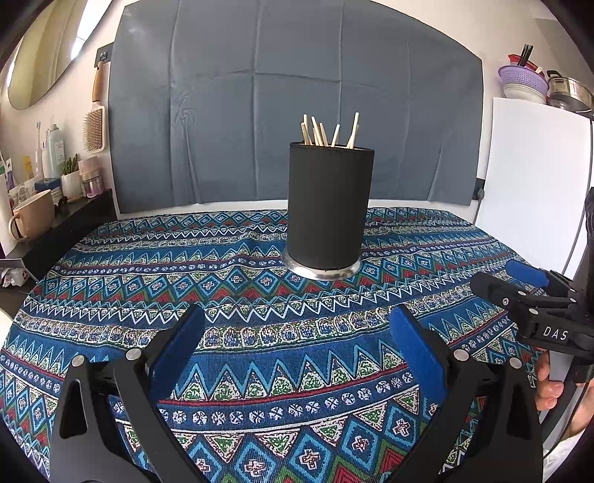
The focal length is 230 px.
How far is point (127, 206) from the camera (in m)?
0.477
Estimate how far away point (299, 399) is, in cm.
14.6
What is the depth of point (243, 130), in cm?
46.2
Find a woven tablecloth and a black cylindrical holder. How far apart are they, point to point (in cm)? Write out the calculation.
Woven tablecloth: at (260, 334), depth ≈ 20.5 cm
Black cylindrical holder: at (329, 208), depth ≈ 25.5 cm
Difference in the image plane ≈ 14.6 cm
Depth difference = 25.5 - 20.5 = 5.0 cm
Total distance = √(difference in the image plane² + depth difference²) = √(14.6² + 5.0²) = 15.4 cm
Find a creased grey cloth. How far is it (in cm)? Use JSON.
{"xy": [290, 93], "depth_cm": 43.9}
